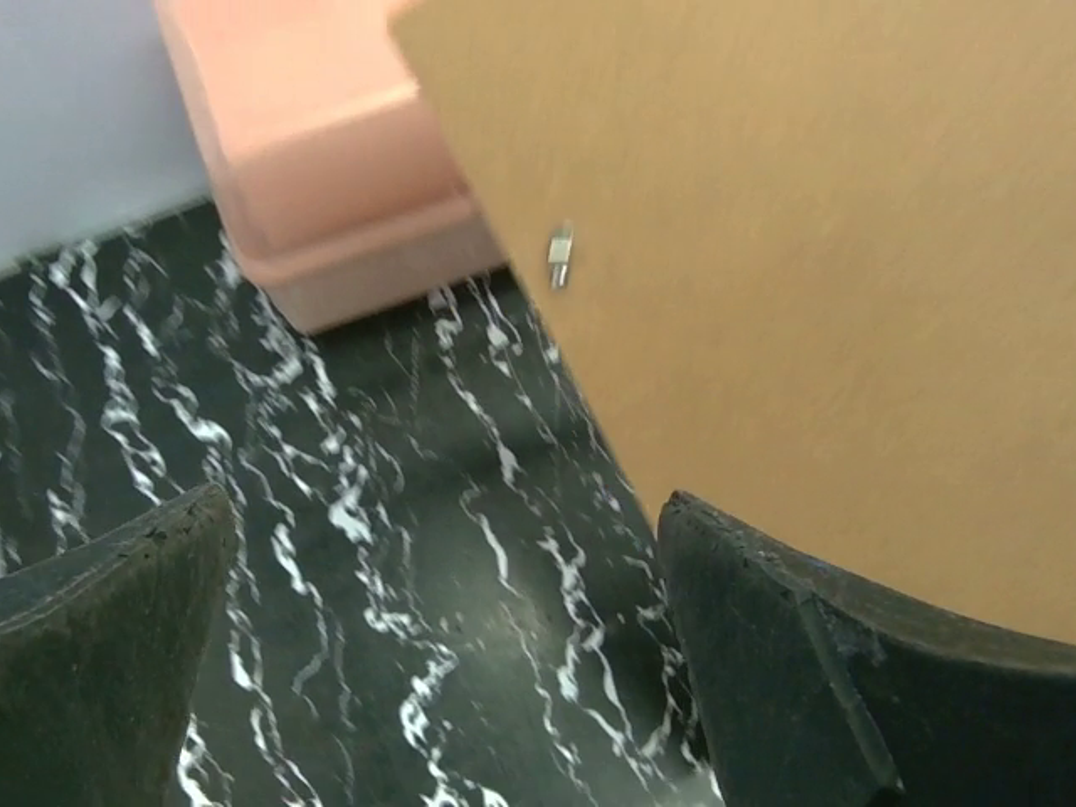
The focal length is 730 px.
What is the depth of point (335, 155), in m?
0.450
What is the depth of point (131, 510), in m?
0.557
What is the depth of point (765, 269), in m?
0.244
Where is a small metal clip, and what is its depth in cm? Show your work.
Pixel: (559, 247)
Endpoints: (555, 288), (563, 223)
Apparent size = √((563 − 555)² + (288 − 223)²) = 65 px
True size ≈ 2.3 cm
Distance = focal length × true size ÷ apparent size = 730 × 2.3 ÷ 65 = 25.8 cm
